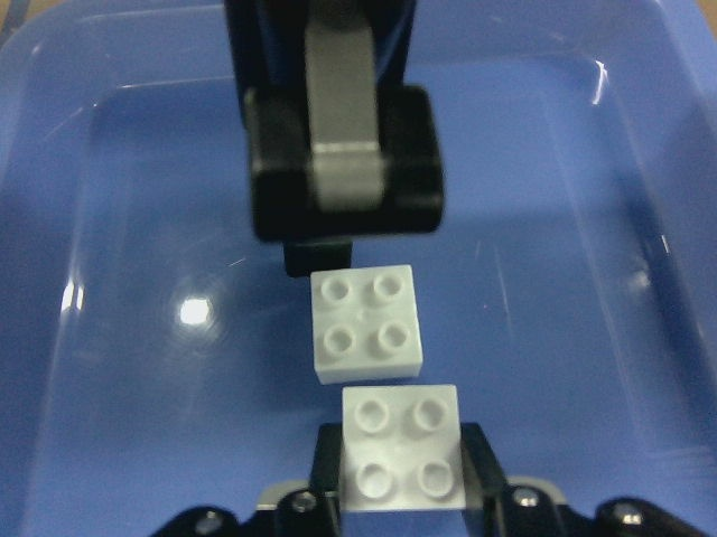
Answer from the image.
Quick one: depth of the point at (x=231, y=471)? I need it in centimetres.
16.1
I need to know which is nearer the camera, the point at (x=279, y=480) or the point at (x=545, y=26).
point at (x=279, y=480)
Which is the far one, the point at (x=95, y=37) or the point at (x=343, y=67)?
point at (x=95, y=37)
